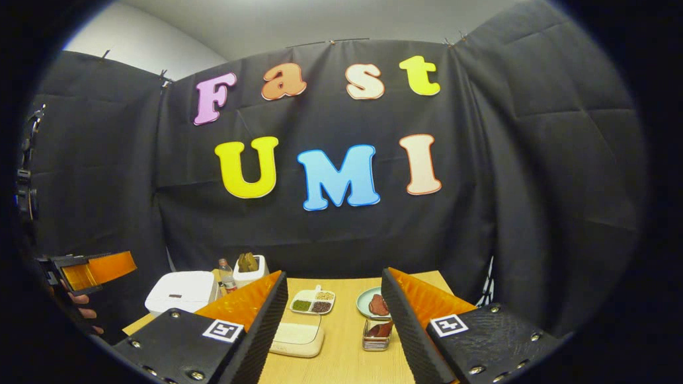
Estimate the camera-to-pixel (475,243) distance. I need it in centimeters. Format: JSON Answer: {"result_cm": 82.6}
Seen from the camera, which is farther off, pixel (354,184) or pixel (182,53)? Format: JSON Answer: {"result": "pixel (182,53)"}
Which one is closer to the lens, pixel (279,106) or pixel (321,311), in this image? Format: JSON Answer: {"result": "pixel (321,311)"}
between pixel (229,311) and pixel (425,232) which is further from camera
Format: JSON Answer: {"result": "pixel (425,232)"}
